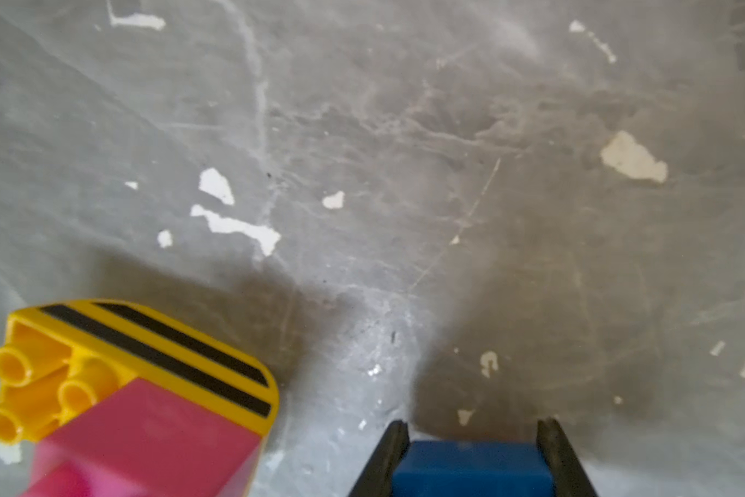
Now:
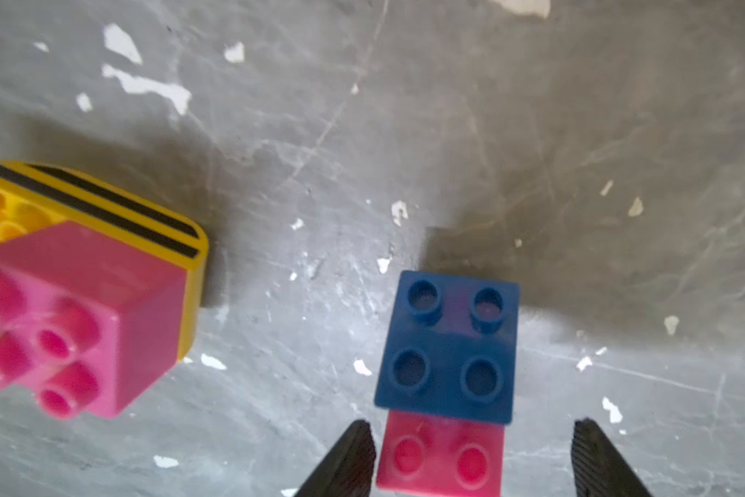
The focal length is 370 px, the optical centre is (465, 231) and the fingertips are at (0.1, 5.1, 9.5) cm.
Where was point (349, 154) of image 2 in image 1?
[441, 303]
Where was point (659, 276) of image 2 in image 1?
out of view
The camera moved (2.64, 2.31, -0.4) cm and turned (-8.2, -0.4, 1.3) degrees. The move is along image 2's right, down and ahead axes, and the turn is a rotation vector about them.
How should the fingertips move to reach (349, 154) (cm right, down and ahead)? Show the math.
In image 1: (441, 303)
Lens distortion: small
Without the rotation = (441, 303) rotated by (8.2, 0.4, -1.3) degrees = (445, 250)
Parallax in x = 445 - 349 = 96 px
Pixels from centre = 445 - 465 = -20 px
Depth = (focal length * move right - pixels from centre * move ahead) / parallax = (370 * 2.64 - (-20) * (-0.4)) / 96 = (976.8 - 8) / 96 = 968.8 / 96 = 10.1 cm
Right of the camera = (x - centre x) * depth / focal length = (349 - 465) * 10.1 / 370 = -3.2 cm
Down from the camera = (y - centre y) * depth / focal length = (154 - 231) * 10.1 / 370 = -2.1 cm
From the fingertips = (right, down, depth) - fingertips = (-3.2, -2.1, 10.1) - (0.1, 5.1, 9.5) = (-3.3, -7.2, 0.6) cm
If I closed now, would that point be between the fingertips? no
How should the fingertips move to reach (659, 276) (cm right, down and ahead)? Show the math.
In image 1: out of view, so can't triangulate
Depth by eye ~ 10.6 cm
Right of the camera = (x - centre x) * depth / focal length = (659 - 465) * 10.6 / 370 = 5.6 cm
Down from the camera = (y - centre y) * depth / focal length = (276 - 231) * 10.6 / 370 = 1.3 cm
From the fingertips = (right, down, depth) - fingertips = (5.6, 1.3, 10.6) - (0.1, 5.1, 9.5) = (5.5, -3.8, 1.1) cm
If I closed now, would that point be between the fingertips? no
